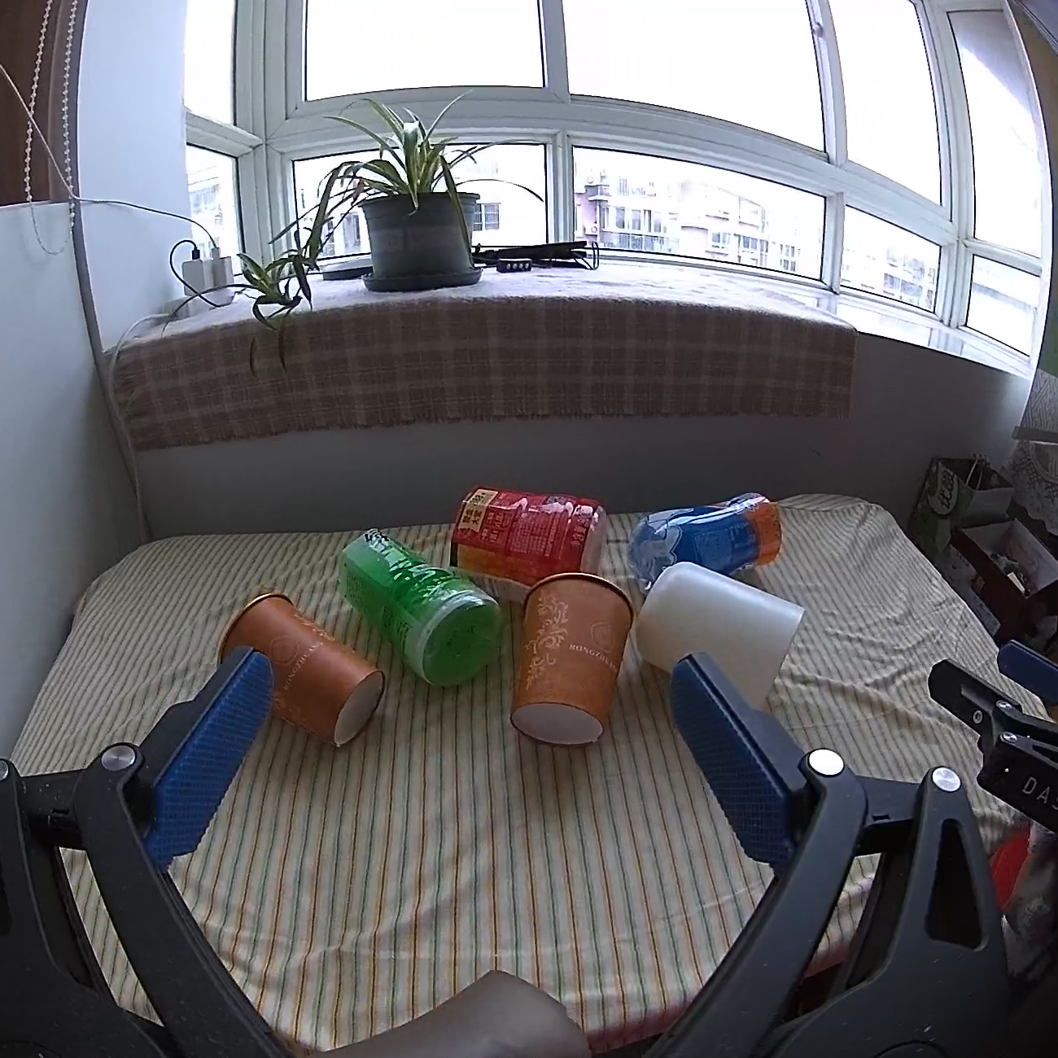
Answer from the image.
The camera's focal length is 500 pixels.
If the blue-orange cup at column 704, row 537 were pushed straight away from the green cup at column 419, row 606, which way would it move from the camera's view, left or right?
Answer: right
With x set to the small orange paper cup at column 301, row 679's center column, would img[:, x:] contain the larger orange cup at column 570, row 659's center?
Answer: yes
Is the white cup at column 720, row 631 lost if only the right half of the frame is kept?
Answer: no
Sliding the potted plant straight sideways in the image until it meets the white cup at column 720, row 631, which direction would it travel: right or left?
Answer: right
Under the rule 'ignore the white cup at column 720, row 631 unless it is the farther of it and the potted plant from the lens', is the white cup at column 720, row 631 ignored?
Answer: yes
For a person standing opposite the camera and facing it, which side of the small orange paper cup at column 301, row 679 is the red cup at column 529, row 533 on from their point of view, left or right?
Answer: left
